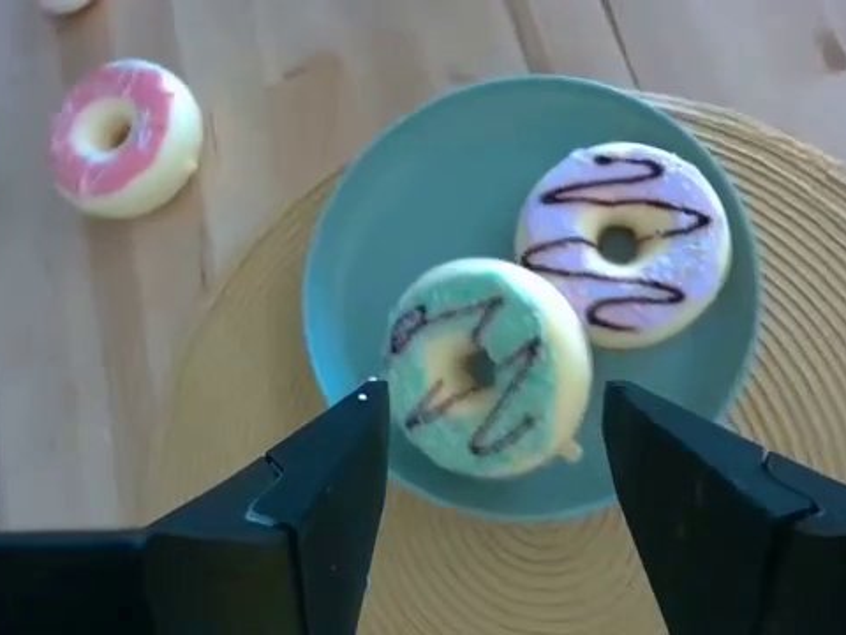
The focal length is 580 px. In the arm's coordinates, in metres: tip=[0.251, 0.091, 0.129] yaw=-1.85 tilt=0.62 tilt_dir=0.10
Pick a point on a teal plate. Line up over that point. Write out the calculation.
Teal plate: pixel (423, 210)
Where the gripper would land: (553, 425)
Gap right in the picture ≈ -0.059 m
Gap up in the picture ≈ 0.098 m
Picture right, in the arm's axes = (cos(yaw), sin(yaw)) = (cos(-1.85), sin(-1.85)) = (-0.276, -0.961)
Picture up, in the arm's axes = (-sin(yaw), cos(yaw)) = (0.961, -0.276)
Move = gap right × picture right + gap up × picture up = -0.059 × (-0.276, -0.961) + 0.098 × (0.961, -0.276) = (0.110, 0.030) m
Target = tip + move = (0.251, 0.091) + (0.110, 0.030) = (0.361, 0.121) m
Distance to move = √(0.110² + 0.030²) = 0.114 m
Lined up before moving (within 0.02 m)? 0.114 ≥ 0.02, so no
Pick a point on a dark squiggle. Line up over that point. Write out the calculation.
Dark squiggle: pixel (415, 320)
Where the gripper would land: (553, 425)
Gap right in the picture ≈ -0.051 m
Gap up in the picture ≈ 0.040 m
Picture right, in the arm's axes = (cos(yaw), sin(yaw)) = (cos(-1.85), sin(-1.85)) = (-0.276, -0.961)
Picture up, in the arm's axes = (-sin(yaw), cos(yaw)) = (0.961, -0.276)
Move = gap right × picture right + gap up × picture up = -0.051 × (-0.276, -0.961) + 0.040 × (0.961, -0.276) = (0.053, 0.038) m
Target = tip + move = (0.251, 0.091) + (0.053, 0.038) = (0.304, 0.129) m
Distance to move = √(0.053² + 0.038²) = 0.065 m
Lined up before moving (within 0.02 m)? 0.065 ≥ 0.02, so no
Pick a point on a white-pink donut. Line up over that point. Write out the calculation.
White-pink donut: pixel (623, 186)
Where the gripper would land: (553, 425)
Gap right in the picture ≈ 0.028 m
Gap up in the picture ≈ 0.092 m
Picture right, in the arm's axes = (cos(yaw), sin(yaw)) = (cos(-1.85), sin(-1.85)) = (-0.276, -0.961)
Picture up, in the arm's axes = (-sin(yaw), cos(yaw)) = (0.961, -0.276)
Move = gap right × picture right + gap up × picture up = 0.028 × (-0.276, -0.961) + 0.092 × (0.961, -0.276) = (0.081, -0.052) m
Target = tip + move = (0.251, 0.091) + (0.081, -0.052) = (0.332, 0.039) m
Distance to move = √(0.081² + (-0.052)²) = 0.096 m
Lined up before moving (within 0.02 m)? 0.096 ≥ 0.02, so no
